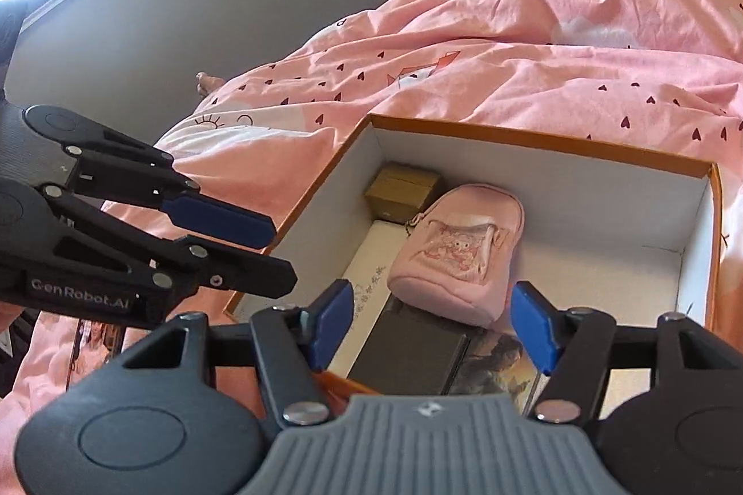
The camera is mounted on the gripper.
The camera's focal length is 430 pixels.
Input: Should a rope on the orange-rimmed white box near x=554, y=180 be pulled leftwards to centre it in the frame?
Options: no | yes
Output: yes
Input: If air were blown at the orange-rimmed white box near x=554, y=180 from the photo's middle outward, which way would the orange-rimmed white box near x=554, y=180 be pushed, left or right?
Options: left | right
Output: right
